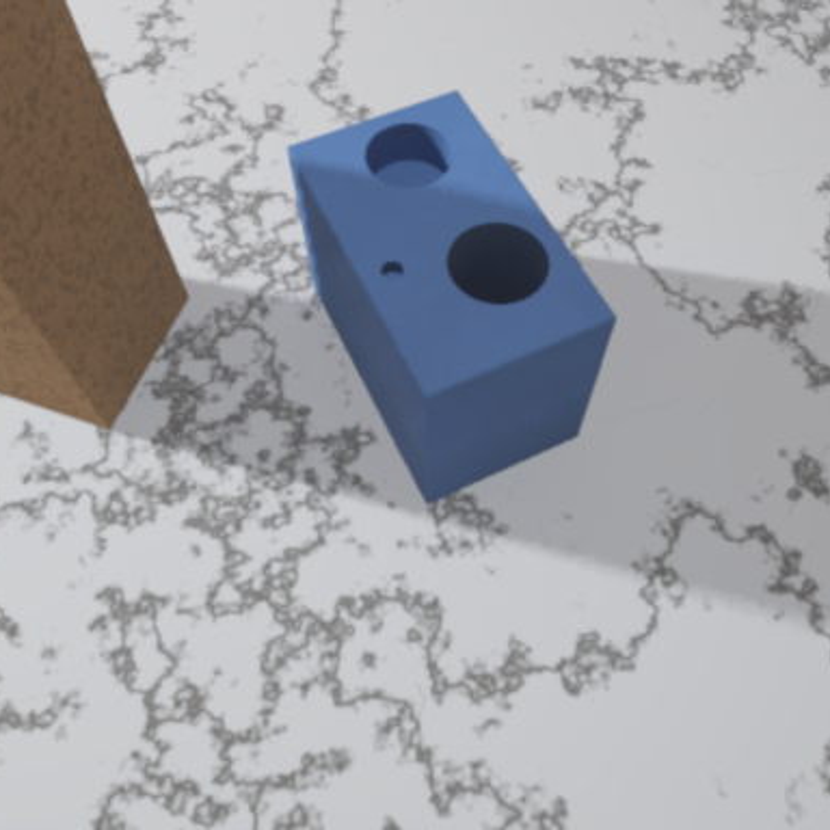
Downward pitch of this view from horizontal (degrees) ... 62 deg
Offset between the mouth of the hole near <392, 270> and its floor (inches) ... 0.2 inches
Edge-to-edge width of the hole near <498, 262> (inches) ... 1.0 inches
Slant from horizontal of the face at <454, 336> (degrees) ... 0 deg
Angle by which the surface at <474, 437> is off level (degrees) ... 90 deg
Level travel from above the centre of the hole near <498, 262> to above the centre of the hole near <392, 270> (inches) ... 1.1 inches
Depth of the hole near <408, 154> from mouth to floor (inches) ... 0.6 inches
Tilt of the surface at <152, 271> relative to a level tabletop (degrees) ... 90 deg
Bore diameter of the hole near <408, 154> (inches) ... 0.9 inches
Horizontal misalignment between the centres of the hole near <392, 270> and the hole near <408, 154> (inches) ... 1.6 inches
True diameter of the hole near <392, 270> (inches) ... 0.2 inches
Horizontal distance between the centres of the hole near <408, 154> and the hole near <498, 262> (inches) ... 1.7 inches
